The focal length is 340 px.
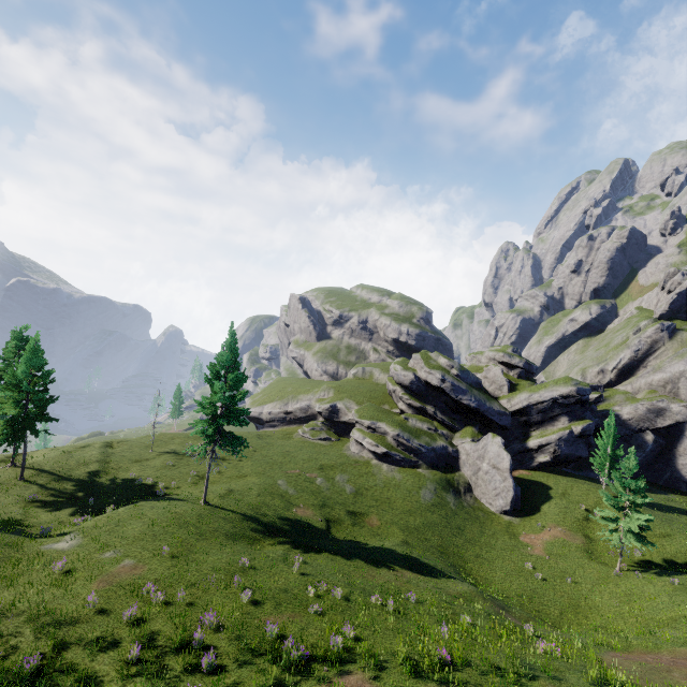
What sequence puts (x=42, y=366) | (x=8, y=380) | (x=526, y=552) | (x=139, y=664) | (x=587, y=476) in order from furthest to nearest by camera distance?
1. (x=587, y=476)
2. (x=526, y=552)
3. (x=42, y=366)
4. (x=8, y=380)
5. (x=139, y=664)

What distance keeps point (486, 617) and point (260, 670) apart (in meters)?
15.4

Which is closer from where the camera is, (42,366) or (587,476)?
(42,366)

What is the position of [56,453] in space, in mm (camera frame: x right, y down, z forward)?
(-31792, 12182, 38031)

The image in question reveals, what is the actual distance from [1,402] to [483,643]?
131ft

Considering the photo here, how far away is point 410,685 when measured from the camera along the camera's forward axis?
13.3 meters

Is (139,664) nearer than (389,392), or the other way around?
(139,664)

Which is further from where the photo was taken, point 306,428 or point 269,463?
point 306,428

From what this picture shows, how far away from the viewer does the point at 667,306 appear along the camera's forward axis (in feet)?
213

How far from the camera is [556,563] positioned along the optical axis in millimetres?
32875

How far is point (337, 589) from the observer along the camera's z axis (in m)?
20.4

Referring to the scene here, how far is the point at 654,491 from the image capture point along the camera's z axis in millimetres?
46125

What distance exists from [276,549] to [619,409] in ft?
172

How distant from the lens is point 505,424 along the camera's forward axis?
49.9m

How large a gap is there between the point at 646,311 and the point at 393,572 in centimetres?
7702

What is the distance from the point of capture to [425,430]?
4922 centimetres

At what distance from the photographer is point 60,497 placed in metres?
29.9

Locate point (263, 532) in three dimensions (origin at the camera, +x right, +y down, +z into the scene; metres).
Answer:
(-6.39, 15.14, 27.45)

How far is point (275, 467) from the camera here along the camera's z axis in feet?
134

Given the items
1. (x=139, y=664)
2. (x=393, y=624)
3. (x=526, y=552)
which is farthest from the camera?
(x=526, y=552)

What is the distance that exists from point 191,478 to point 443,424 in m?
34.6

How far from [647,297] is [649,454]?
4109 cm

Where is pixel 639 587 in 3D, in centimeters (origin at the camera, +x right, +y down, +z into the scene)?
(2384, 1968, 2769)
